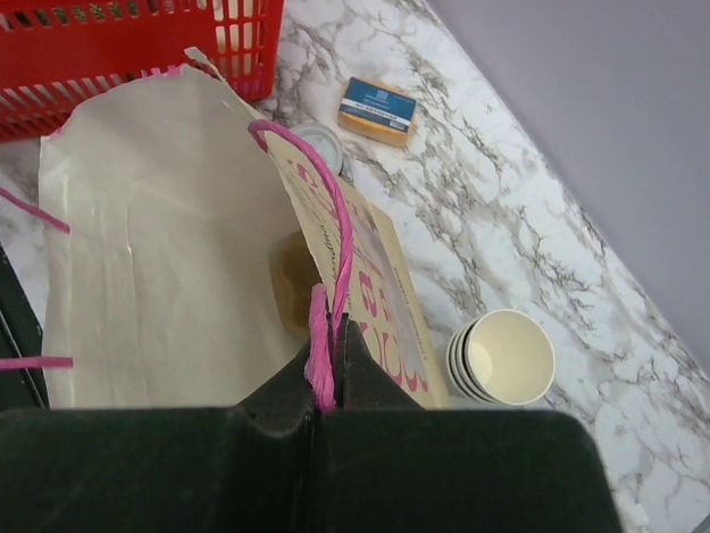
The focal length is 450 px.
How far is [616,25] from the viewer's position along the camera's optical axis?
503 mm

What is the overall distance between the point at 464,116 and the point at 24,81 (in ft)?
1.843

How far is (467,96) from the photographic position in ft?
2.286

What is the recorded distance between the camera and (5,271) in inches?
20.76

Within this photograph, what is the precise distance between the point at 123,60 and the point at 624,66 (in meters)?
0.568

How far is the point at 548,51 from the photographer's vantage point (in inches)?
23.47

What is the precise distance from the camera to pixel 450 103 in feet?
2.256

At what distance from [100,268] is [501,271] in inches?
20.01

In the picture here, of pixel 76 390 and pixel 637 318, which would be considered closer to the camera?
pixel 76 390

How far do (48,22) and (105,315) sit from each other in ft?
1.149

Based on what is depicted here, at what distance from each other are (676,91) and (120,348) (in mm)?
585

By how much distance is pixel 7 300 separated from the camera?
20.42 inches

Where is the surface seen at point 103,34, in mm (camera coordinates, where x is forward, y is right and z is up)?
(440, -249, 230)

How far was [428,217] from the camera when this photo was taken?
0.625m

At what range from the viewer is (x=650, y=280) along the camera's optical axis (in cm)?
62.7

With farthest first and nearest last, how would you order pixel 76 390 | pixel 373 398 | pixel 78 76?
pixel 78 76
pixel 76 390
pixel 373 398

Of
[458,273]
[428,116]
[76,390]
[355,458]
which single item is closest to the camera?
[355,458]

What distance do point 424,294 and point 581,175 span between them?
29.9 cm

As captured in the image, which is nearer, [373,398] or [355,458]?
[355,458]

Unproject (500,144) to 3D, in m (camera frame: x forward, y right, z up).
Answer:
(0.679, 0.222, 0.185)

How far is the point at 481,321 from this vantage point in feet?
1.404

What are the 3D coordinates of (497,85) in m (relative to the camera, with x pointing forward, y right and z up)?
(0.705, 0.225, 0.287)

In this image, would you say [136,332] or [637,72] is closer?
[136,332]
